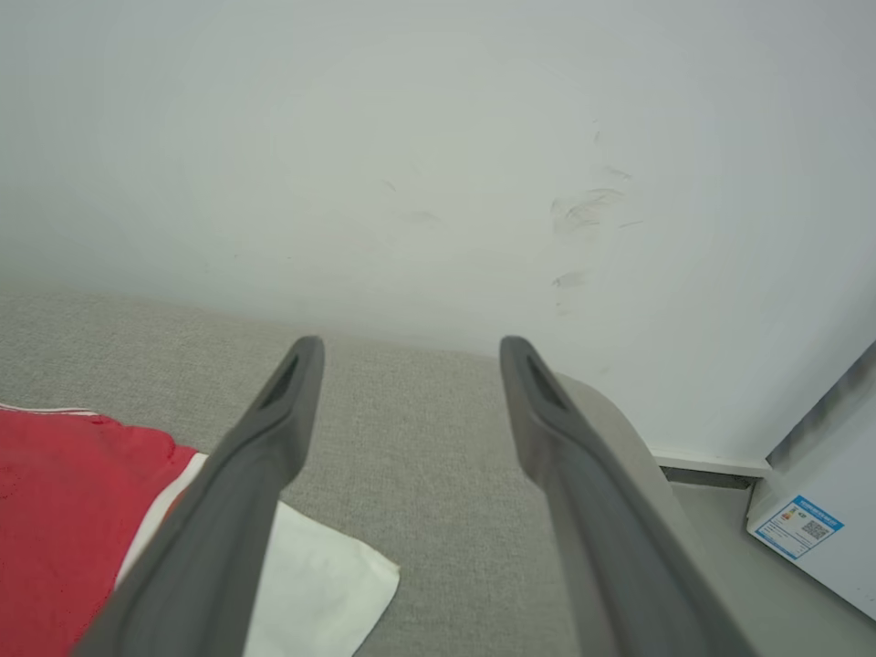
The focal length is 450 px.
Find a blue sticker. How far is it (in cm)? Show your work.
Position in the image: (800, 526)
Edges: (782, 509), (814, 547)
Span in the image = sqrt((814 - 782)^2 + (547 - 509)^2) = 50 px
True span: about 7.6 cm
Depth = focal length * true span / span in the image = 450 * 7.6 / 50 = 68.4 cm
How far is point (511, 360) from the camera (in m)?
0.100
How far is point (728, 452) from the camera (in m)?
0.795
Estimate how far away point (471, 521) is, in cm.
27.8
